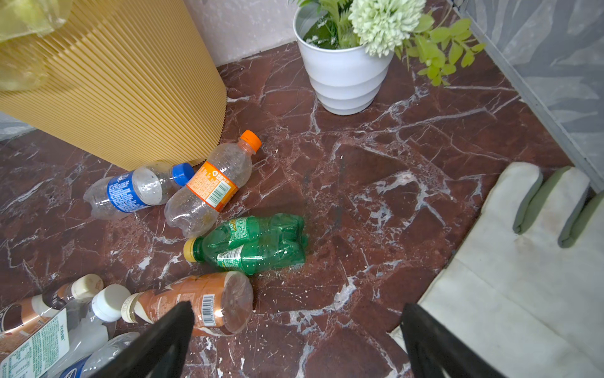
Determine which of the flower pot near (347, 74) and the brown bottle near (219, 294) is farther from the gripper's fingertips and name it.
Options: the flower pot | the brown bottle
the flower pot
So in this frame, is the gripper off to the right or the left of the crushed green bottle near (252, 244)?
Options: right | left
right
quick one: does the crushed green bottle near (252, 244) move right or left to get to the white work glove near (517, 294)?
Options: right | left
right
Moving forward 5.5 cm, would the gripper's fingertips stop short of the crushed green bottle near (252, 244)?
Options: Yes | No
Yes
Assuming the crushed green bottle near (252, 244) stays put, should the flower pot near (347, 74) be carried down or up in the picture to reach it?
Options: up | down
down
